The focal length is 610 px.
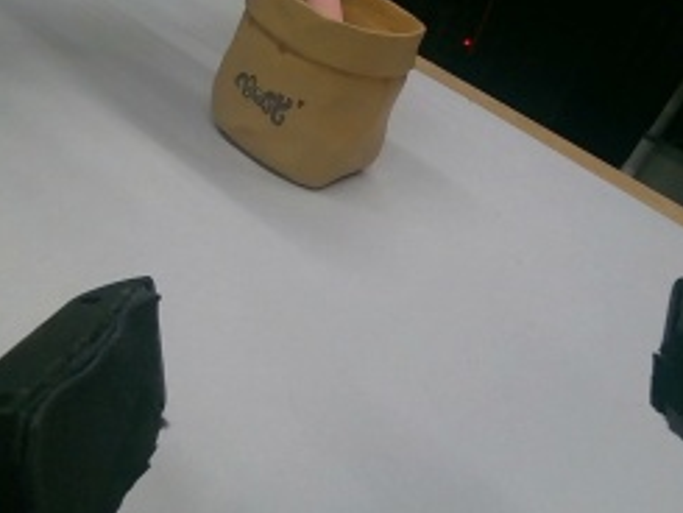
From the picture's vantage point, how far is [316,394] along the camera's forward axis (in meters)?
0.189

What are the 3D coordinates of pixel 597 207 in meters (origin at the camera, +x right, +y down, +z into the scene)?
(0.159, -0.030, 0.370)

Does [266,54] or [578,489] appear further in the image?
[266,54]

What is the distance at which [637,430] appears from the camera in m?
0.218

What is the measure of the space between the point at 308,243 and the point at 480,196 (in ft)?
0.411

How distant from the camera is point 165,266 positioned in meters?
0.215

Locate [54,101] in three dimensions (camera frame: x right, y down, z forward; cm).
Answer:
(-12.9, -7.0, 27.7)

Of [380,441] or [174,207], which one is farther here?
[174,207]

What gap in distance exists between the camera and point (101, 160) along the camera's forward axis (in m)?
0.253

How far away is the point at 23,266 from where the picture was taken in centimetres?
19.5

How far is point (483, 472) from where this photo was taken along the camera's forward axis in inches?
7.19

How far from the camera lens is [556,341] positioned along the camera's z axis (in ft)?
0.809

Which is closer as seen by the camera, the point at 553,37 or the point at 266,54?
the point at 266,54

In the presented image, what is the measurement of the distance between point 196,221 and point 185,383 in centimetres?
8.0

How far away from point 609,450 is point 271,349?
122 millimetres

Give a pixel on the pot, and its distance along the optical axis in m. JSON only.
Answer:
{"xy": [313, 85], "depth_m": 0.254}

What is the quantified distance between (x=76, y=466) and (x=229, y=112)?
0.234 meters

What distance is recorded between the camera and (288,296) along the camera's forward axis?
22.0 centimetres
